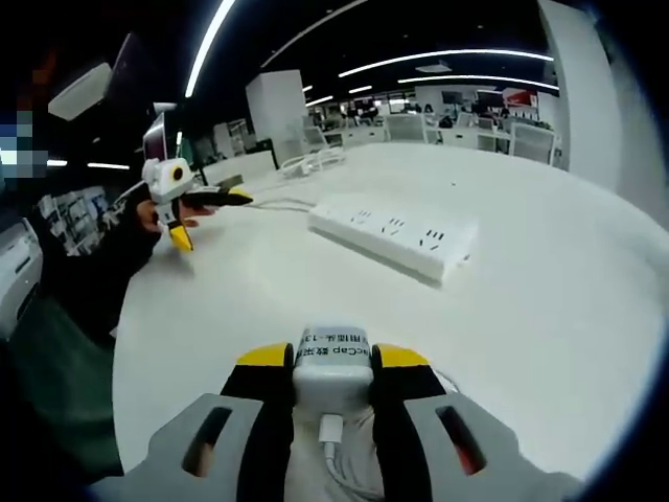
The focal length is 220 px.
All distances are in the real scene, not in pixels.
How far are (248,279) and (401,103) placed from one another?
571.4 centimetres

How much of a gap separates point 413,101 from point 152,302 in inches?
227.58

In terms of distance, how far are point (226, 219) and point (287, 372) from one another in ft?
1.45

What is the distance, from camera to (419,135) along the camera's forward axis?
1.94 m

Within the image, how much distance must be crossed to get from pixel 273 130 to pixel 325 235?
4930 mm

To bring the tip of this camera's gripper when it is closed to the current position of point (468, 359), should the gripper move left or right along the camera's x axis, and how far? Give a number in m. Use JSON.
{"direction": "right", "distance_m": 0.082}

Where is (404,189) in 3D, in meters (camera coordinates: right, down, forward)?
(0.130, -0.109, 0.376)

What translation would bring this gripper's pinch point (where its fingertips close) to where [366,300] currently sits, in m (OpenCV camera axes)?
(0.018, -0.011, 0.058)

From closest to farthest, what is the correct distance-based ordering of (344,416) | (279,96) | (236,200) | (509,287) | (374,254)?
(344,416) → (509,287) → (374,254) → (236,200) → (279,96)

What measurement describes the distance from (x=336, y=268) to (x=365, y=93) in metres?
5.79

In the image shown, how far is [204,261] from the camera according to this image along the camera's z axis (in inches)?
11.19

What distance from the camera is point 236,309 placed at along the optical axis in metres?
0.19

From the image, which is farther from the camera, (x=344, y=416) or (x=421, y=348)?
(x=421, y=348)

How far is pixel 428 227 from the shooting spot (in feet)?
0.64

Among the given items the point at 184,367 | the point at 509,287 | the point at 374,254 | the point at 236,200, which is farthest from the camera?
the point at 236,200

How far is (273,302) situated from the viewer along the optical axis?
0.20 meters

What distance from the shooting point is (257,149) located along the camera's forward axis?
454.7 cm

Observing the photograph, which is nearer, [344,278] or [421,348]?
[421,348]

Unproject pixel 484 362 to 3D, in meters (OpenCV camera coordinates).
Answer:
(0.104, 0.077, 0.110)

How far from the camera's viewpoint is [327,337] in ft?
0.32

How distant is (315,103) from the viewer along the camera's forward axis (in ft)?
15.72

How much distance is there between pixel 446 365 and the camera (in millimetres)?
116

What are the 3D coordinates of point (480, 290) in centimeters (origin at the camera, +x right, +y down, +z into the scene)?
(13.5, 3.7, 16.7)

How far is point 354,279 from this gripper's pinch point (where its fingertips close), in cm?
9.0

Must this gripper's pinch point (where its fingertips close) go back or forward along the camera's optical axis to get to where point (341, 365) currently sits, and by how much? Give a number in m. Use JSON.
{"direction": "back", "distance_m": 0.045}

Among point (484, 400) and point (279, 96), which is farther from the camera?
point (279, 96)

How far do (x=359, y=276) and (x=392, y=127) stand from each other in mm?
2376
